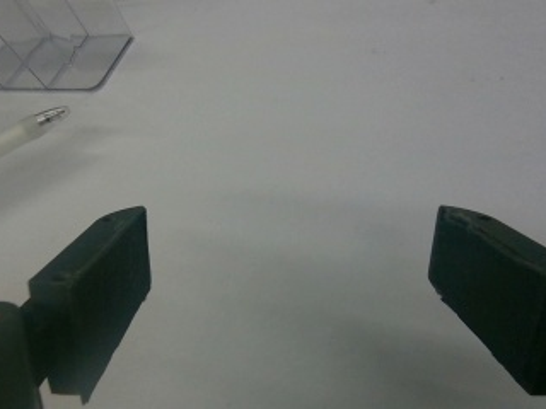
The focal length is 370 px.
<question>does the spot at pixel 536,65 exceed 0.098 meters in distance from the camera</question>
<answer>Yes</answer>
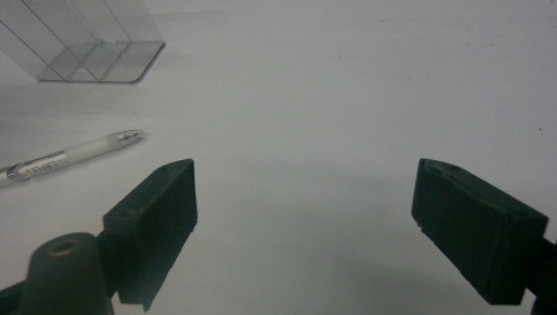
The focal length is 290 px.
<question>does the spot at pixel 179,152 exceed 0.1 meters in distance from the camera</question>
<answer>Yes</answer>
